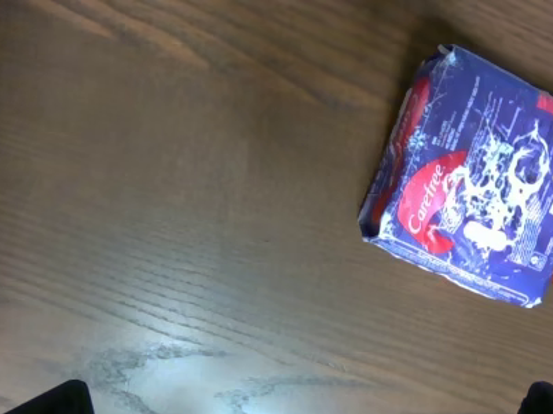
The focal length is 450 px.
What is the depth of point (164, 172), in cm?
29.4
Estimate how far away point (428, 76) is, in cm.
26.0
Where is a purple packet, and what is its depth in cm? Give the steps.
Position in the image: (471, 204)
Edge pixels: (443, 275), (520, 80)
Size in pixels = sqrt((520 - 443)^2 + (275 - 80)^2) = 210 px
Real size: about 12.3 cm
Distance = focal length * real size / size in pixels = 450 * 12.3 / 210 = 26.4 cm
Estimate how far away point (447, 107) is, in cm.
25.2
